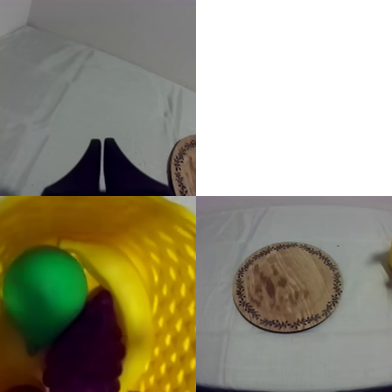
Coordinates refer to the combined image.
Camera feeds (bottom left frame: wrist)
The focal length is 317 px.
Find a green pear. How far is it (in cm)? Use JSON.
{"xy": [46, 293], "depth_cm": 21.0}
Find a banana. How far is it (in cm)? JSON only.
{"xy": [123, 271], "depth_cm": 24.9}
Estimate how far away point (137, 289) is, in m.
0.253
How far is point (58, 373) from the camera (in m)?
0.243
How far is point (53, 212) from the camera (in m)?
0.186
